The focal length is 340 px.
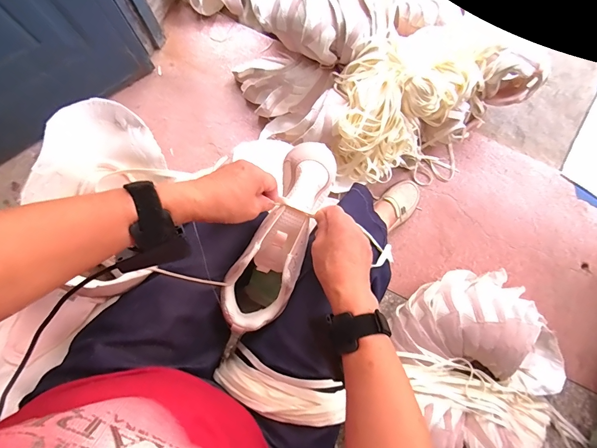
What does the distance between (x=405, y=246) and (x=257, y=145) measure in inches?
18.52

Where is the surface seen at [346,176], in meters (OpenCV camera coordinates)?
(0.120, -0.120, 0.859)

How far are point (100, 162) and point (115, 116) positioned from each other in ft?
0.202

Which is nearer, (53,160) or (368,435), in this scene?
(368,435)

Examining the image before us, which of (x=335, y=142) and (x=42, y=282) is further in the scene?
(x=335, y=142)

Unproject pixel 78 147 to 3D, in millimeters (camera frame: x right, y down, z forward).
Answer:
(-262, -91, 408)

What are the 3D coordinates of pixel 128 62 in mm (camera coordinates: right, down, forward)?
(-443, -418, 891)

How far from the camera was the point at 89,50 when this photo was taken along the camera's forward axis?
0.799m

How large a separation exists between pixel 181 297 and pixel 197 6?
88.0 cm

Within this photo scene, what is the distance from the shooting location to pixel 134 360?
38.7 cm

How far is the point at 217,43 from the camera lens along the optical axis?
38.53 inches

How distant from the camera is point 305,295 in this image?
17.21 inches

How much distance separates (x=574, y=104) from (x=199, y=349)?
119.4 centimetres

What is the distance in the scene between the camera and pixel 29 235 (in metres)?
0.244

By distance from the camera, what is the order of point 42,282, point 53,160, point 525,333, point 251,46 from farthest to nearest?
point 251,46 > point 525,333 > point 53,160 > point 42,282

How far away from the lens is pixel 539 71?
714mm

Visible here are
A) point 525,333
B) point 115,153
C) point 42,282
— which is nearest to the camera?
point 42,282

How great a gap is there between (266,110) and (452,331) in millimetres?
677

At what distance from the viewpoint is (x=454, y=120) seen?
0.810 metres

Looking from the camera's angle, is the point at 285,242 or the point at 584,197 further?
the point at 584,197

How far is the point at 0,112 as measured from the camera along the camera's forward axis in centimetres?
78.1

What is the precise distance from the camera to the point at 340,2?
0.710 metres

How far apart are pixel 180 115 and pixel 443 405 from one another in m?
0.941
